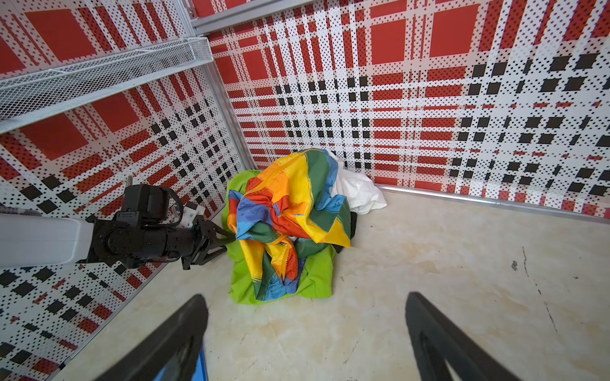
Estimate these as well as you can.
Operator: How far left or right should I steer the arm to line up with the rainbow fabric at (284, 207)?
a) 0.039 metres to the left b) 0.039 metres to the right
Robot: a
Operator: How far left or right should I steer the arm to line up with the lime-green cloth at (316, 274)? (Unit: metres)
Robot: 0.020 metres to the right
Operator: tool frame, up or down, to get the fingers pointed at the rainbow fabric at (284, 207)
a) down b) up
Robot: a
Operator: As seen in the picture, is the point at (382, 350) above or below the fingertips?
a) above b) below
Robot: b
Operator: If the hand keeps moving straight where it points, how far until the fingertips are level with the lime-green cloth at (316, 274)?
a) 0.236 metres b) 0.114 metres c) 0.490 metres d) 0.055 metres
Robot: a
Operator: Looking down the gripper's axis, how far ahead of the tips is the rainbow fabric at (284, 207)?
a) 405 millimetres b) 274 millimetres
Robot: b
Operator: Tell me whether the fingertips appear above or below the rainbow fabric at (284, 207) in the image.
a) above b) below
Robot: b
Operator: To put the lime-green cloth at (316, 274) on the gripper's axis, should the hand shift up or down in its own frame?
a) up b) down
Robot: b
